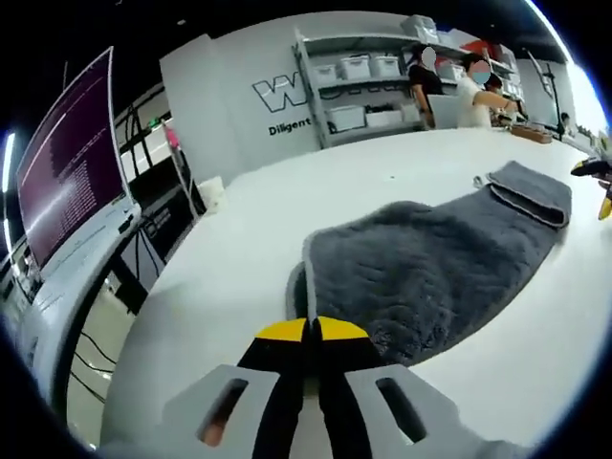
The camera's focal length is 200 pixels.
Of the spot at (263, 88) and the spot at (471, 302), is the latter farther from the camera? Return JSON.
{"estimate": false}
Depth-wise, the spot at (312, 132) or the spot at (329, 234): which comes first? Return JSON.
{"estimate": "spot at (329, 234)"}
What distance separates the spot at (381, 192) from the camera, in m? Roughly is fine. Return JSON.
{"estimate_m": 0.35}
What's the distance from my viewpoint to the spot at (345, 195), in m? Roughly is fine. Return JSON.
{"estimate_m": 0.37}
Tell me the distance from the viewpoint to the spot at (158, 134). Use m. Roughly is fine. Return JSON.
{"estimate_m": 2.40}
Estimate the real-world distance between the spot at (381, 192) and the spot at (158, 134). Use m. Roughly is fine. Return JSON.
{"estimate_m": 3.69}
